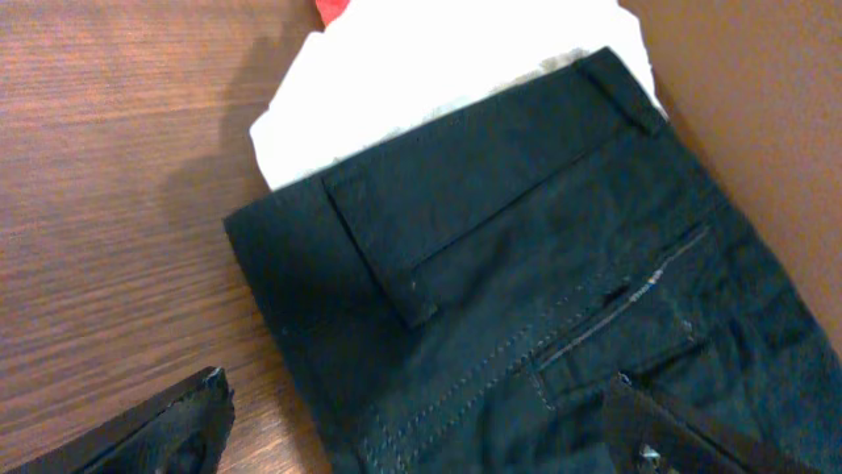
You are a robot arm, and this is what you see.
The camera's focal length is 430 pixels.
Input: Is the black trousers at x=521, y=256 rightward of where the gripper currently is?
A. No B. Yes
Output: B
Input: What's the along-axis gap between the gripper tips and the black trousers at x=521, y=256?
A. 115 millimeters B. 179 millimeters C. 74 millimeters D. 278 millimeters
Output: C
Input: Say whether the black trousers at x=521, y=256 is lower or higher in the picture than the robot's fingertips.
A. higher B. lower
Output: A
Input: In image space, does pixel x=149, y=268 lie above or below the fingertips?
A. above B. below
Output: A
